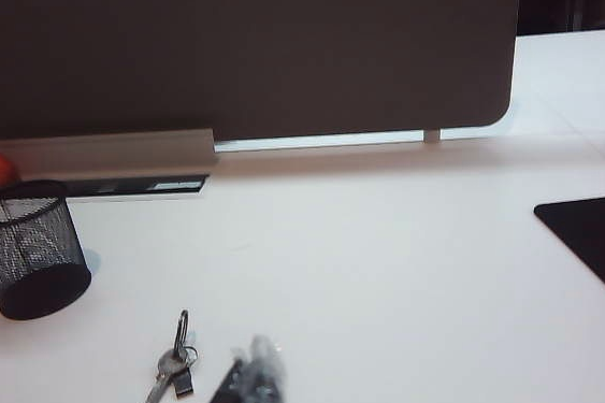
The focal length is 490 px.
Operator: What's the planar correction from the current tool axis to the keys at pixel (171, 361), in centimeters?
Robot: left by 8.9 cm; down by 23.1 cm
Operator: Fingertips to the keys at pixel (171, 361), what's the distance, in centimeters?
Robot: 30.6 cm
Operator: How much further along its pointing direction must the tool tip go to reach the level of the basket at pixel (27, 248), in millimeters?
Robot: 264 mm
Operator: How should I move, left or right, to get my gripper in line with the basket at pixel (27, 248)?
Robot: left
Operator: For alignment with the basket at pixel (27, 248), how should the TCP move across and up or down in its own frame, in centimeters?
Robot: left by 23.0 cm; down by 19.5 cm
